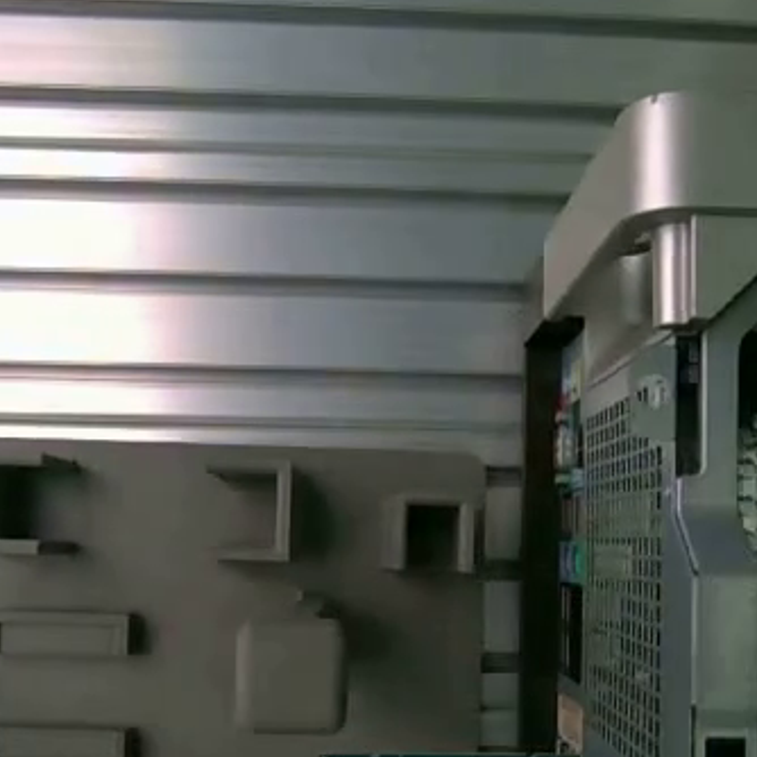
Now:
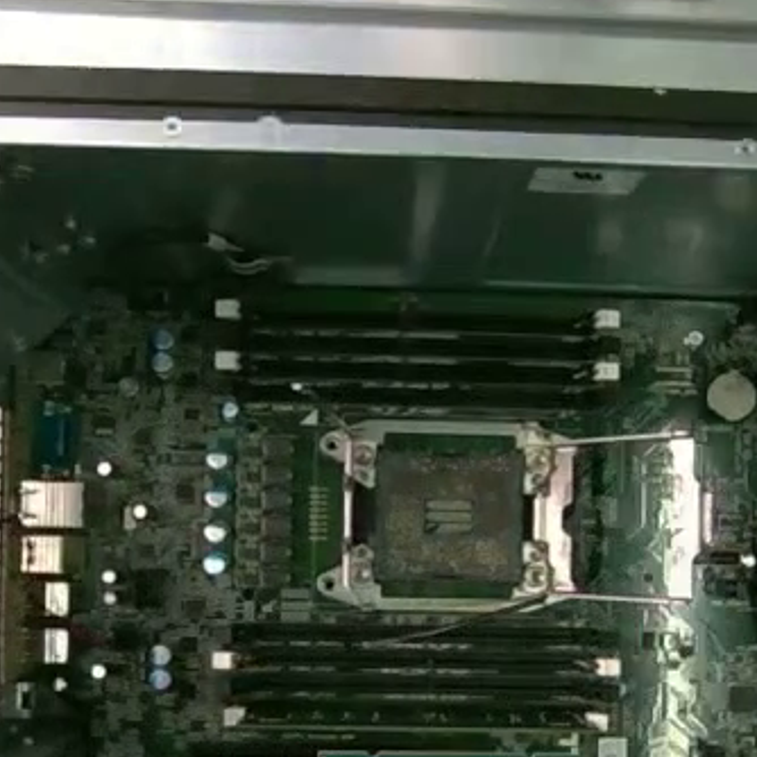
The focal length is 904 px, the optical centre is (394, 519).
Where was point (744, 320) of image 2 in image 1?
out of view
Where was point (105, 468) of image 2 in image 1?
hidden
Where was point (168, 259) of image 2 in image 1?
hidden
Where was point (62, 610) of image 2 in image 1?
hidden
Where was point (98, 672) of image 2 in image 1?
hidden
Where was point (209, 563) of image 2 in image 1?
hidden
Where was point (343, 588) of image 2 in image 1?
out of view
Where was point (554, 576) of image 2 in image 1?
out of view
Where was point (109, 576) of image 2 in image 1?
hidden
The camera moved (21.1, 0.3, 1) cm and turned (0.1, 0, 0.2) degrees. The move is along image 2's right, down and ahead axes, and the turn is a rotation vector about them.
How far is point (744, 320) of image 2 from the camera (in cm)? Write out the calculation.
Same point in image 1: out of view, so can't triangulate
Estimated depth ≈ 36.7 cm
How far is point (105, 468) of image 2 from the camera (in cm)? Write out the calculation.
Same point in image 1: hidden, so can't triangulate
Estimated depth ≈ 34.8 cm
